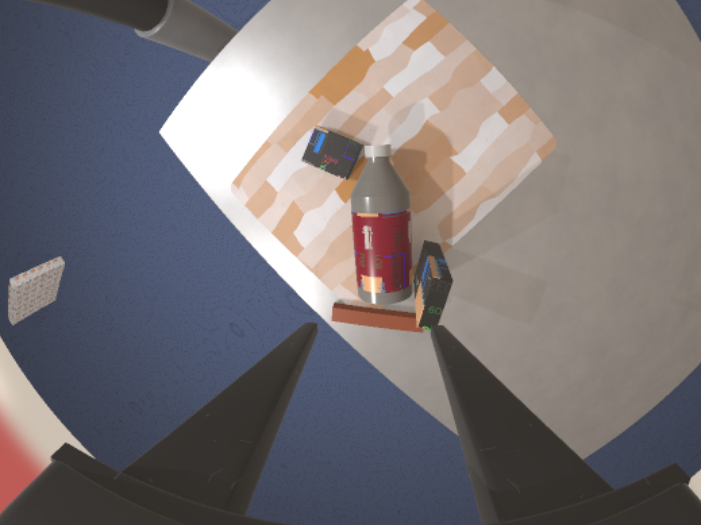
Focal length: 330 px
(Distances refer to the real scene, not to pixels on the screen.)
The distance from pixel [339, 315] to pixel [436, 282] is 7.5 in.
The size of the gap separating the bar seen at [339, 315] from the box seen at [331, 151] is 7.0 in.
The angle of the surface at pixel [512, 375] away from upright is 90 deg.
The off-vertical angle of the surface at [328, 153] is 90 deg.
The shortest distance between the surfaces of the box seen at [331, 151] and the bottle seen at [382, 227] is 0.4 in.
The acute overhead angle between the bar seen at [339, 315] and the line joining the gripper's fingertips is 6 deg.
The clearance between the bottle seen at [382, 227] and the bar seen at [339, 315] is 1.5 in.
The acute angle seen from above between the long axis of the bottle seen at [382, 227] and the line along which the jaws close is 86 deg.
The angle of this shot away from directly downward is 22 deg.
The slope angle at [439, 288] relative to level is 0 deg.
